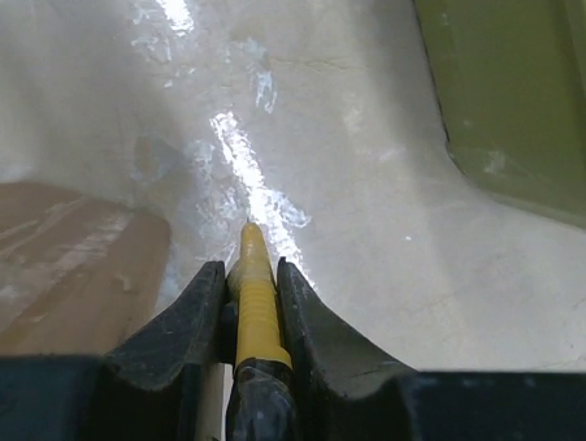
Prompt: Ranking the spot at pixel column 411, row 190 and the spot at pixel column 38, row 145 by distance from the camera, which comes out farther?
Response: The spot at pixel column 411, row 190

Prompt: Need the closer of the spot at pixel column 513, row 18 and the spot at pixel column 446, row 85 to the camera.
Response: The spot at pixel column 513, row 18

Prompt: More than 20 cm between the camera and the spot at pixel column 225, row 37?
Response: Yes

